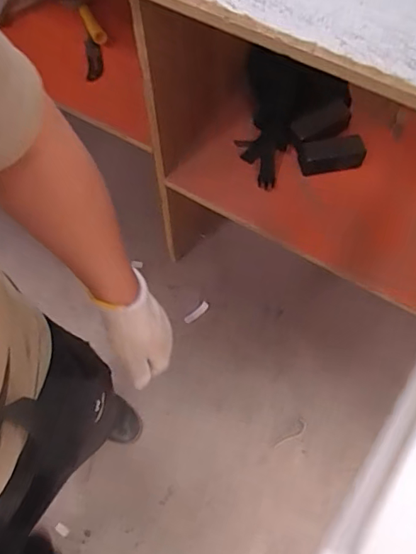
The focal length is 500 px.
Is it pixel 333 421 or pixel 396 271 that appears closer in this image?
pixel 396 271

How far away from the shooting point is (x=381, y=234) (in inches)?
39.42

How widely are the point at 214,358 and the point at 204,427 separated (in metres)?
0.17

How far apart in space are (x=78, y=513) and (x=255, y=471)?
406 mm

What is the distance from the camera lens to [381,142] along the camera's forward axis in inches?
43.02

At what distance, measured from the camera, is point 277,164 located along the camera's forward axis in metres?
1.05

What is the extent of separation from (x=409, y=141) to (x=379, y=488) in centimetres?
96.1

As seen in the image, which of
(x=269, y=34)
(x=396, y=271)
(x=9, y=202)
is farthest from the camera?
(x=396, y=271)

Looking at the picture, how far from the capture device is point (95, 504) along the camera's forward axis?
1067 mm

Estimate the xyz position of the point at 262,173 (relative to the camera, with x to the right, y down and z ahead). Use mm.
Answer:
(112, -213, 1068)

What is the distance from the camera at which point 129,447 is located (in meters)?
1.12

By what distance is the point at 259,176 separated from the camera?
1064 millimetres

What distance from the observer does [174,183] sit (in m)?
1.05

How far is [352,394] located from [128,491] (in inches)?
22.25

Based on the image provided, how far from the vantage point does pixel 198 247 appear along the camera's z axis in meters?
1.31

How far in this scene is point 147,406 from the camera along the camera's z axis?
116.9cm

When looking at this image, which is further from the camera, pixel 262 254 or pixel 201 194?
pixel 262 254

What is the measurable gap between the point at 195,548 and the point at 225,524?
80mm

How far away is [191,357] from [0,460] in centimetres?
86.4

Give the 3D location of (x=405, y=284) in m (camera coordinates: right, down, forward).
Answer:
(0.369, 0.017, 0.948)

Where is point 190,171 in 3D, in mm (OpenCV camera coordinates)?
(-37, -213, 1041)

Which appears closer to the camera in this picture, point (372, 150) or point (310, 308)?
point (372, 150)

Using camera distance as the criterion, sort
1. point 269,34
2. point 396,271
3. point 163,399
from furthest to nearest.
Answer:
point 163,399 → point 396,271 → point 269,34
